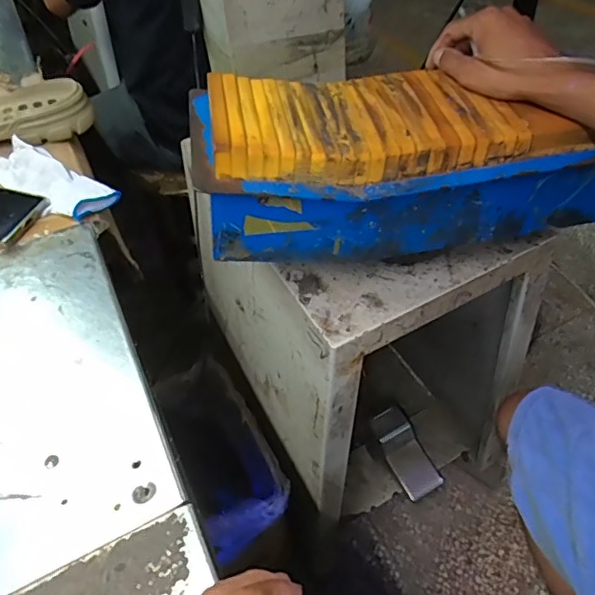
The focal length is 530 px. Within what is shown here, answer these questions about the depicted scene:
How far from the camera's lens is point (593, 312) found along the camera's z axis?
127.8cm

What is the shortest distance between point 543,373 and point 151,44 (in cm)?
105.3

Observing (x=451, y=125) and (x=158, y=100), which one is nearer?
(x=451, y=125)

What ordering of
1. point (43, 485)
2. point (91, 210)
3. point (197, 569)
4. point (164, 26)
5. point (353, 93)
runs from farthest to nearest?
point (164, 26) → point (91, 210) → point (353, 93) → point (43, 485) → point (197, 569)

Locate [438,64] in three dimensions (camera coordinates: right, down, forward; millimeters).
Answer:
(145, -241, 528)

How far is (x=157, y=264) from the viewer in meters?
1.287

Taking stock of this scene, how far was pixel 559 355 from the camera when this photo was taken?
1.225m

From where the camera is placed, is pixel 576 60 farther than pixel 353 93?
No

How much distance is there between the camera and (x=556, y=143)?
0.450 m

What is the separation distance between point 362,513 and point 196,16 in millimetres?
901

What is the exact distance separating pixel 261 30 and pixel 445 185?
0.336 meters

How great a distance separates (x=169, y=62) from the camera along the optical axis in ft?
2.873

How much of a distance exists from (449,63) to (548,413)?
1.362 ft

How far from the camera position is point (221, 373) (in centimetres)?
86.9

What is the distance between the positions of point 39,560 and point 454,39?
55.9 cm

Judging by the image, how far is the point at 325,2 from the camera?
64.0cm

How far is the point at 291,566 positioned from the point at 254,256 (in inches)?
25.44

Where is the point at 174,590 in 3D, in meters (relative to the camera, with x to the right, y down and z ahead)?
(-0.075, 0.180, 0.338)

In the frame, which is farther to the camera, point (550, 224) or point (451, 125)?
point (550, 224)

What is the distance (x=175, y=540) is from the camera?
0.357 metres

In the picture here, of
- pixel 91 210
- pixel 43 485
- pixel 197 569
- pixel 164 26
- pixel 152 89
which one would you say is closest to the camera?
pixel 197 569

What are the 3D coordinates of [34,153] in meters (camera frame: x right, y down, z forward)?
(-0.306, -0.169, 0.615)

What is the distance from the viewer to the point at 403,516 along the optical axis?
40.93 inches
